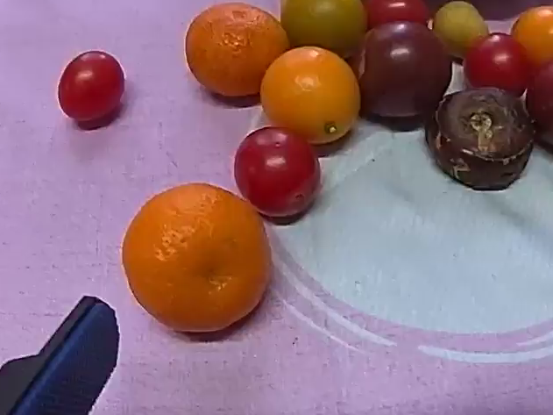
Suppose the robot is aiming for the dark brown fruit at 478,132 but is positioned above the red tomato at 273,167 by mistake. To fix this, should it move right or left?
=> right
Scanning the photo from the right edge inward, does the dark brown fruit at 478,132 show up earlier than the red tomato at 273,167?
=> yes
